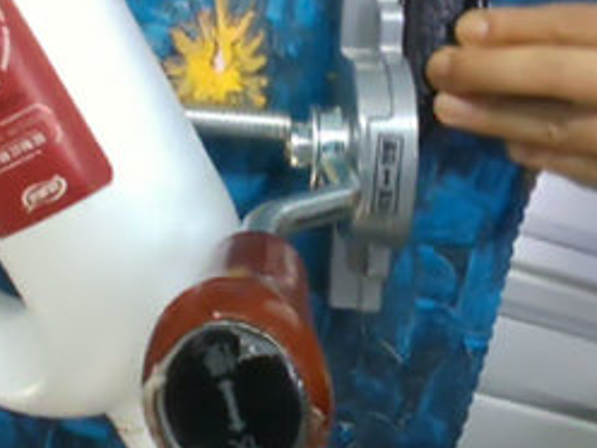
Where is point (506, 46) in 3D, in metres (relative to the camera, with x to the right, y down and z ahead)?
(0.083, -0.071, 0.434)

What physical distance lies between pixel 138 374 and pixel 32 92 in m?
0.110

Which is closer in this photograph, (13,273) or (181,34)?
(13,273)

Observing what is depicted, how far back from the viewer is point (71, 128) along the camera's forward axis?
354mm

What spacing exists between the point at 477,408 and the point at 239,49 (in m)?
0.203

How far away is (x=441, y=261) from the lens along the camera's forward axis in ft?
1.622

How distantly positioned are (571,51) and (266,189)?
143 millimetres

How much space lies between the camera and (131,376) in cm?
39.3

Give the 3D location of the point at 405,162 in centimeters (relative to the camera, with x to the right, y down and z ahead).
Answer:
(3.9, -2.2, 39.1)

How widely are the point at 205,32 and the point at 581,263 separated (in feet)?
0.658

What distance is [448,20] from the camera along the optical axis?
0.453 m

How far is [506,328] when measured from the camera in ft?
1.665

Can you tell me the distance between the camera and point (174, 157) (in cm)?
37.9

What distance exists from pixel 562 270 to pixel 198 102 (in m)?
0.183

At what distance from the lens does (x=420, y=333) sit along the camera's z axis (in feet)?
1.648

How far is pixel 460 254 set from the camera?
1.620 feet

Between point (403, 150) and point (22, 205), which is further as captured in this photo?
point (403, 150)

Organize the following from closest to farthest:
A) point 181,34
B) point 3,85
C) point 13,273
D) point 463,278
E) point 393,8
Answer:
point 3,85 < point 13,273 < point 393,8 < point 181,34 < point 463,278

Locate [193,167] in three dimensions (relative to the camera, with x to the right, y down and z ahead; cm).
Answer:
(-3.7, -2.0, 38.7)

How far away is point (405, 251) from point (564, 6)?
0.423 ft

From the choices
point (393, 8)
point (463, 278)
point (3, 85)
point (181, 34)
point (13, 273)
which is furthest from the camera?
point (463, 278)

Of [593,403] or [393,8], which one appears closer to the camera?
[393,8]

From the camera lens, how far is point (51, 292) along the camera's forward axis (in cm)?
37.1
